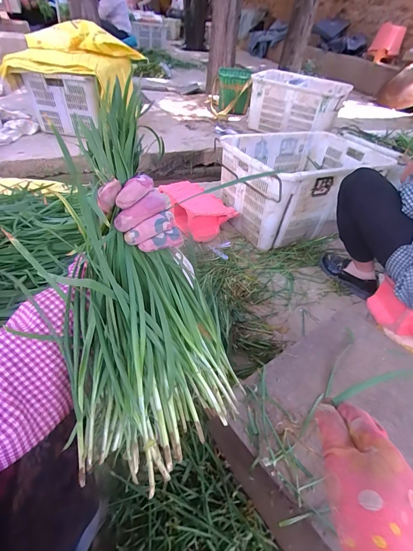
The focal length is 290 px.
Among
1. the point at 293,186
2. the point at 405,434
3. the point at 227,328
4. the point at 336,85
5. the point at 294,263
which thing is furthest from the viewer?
the point at 336,85

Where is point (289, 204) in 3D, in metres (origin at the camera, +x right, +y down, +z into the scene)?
(0.316, -0.271, 1.102)

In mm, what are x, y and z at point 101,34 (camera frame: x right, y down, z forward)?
(-595, -1368, 1636)

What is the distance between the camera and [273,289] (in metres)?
1.088

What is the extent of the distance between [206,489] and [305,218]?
3.337 feet

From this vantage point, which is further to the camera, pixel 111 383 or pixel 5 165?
pixel 5 165

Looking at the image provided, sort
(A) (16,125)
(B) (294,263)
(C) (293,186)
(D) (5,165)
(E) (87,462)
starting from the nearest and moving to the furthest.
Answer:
(E) (87,462) → (C) (293,186) → (B) (294,263) → (D) (5,165) → (A) (16,125)

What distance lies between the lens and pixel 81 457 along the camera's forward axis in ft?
0.862

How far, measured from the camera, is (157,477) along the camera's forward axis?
0.572m

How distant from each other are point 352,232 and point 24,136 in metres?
1.810

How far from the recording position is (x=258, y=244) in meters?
1.240

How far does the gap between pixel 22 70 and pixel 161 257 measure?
6.019 feet

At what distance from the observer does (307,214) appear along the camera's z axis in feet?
3.952

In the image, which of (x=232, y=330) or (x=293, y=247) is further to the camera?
(x=293, y=247)

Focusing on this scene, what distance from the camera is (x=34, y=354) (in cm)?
28.1

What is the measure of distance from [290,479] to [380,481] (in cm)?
28.8

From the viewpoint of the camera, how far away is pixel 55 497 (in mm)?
336

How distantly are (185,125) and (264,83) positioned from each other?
2.100ft

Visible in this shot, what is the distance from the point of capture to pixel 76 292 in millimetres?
303

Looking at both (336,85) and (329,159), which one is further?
(336,85)

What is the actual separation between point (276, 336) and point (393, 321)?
1.194 ft

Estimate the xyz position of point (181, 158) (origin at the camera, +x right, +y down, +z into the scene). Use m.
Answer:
(-0.166, -0.775, 1.914)

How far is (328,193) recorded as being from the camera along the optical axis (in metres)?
1.185
